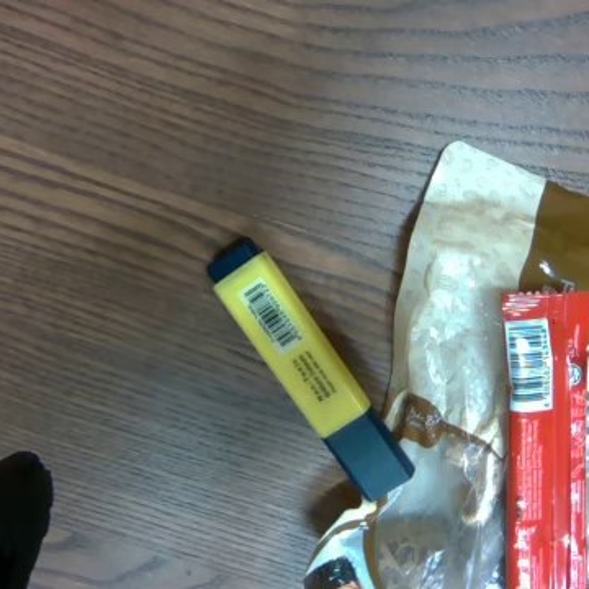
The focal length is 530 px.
Turn this picture through a half turn: is the snack pouch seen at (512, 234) then on the right or left of it?
Answer:
left
Where would you grab the snack pouch, its left or right side, to pull it in toward the middle of the image?
Answer:
left
